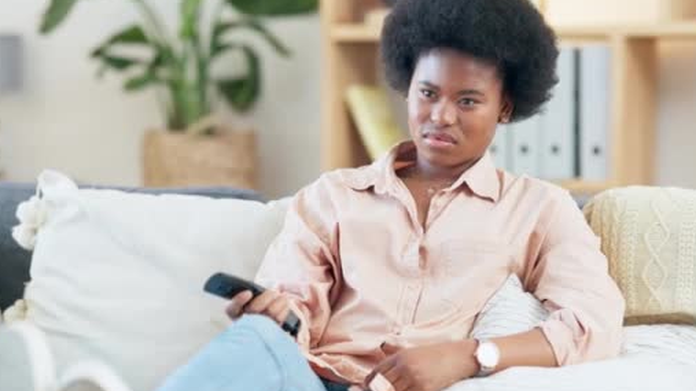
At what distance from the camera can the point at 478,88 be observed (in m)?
3.52

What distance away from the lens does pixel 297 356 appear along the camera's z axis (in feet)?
10.2

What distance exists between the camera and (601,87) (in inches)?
228

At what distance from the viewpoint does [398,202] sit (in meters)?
3.54

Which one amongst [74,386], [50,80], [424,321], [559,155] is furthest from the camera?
[50,80]

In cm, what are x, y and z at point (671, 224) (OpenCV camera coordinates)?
(48, 4, 353)

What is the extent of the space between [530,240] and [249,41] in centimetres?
370

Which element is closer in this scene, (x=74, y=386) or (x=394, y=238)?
(x=74, y=386)

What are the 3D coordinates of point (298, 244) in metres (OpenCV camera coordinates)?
(-0.07, 0.07, 3.51)

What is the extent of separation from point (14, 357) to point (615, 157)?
10.4 ft

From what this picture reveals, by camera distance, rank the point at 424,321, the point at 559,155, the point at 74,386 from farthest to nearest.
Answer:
the point at 559,155 > the point at 424,321 > the point at 74,386

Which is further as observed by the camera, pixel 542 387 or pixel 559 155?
pixel 559 155

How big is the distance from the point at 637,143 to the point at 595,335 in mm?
2676

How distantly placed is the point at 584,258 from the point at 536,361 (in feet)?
0.72

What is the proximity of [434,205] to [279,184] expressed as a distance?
3.57 m

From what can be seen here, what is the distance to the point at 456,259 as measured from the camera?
343 centimetres

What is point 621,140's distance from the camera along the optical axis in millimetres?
5715

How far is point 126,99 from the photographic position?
23.7 ft

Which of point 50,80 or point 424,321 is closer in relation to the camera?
point 424,321

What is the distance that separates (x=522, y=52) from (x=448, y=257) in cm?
34

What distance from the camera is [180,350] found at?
3.65 metres

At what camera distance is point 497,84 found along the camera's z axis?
357cm

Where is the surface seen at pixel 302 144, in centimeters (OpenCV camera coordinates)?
(-13, -15, 701)
